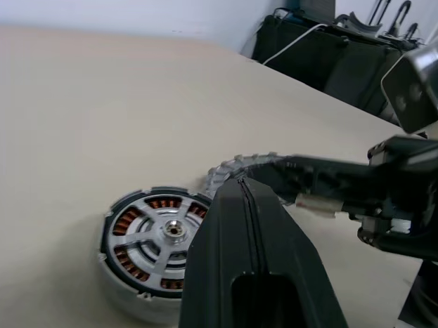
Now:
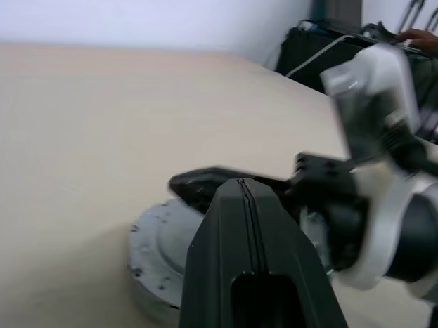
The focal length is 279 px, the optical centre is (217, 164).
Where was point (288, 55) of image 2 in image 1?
[264, 42]
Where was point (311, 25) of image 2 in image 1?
[286, 13]
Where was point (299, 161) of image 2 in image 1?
moved
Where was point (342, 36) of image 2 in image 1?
[316, 24]
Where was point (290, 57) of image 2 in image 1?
[265, 45]
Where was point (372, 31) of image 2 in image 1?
[345, 21]
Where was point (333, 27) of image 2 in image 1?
[308, 15]
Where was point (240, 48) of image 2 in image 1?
[215, 35]
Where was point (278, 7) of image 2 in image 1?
out of view
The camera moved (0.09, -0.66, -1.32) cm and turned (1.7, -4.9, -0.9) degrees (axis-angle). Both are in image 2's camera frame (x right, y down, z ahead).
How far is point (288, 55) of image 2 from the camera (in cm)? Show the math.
In image 1: (264, 42)
Lens distortion: small
Corrected for the turn = (264, 42) rotated by (-1.7, 4.9, 0.9) degrees = (290, 51)
Parallax in y = 51 - 55 = -4 px, too small to triangulate
Depth by eye ≈ 94.9 cm
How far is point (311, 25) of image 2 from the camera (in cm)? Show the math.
In image 1: (286, 13)
Lens distortion: small
Corrected for the turn = (286, 13) rotated by (-1.7, 4.9, 0.9) degrees = (313, 21)
Parallax in y = 21 - 25 = -4 px, too small to triangulate
Depth by eye ≈ 91.1 cm
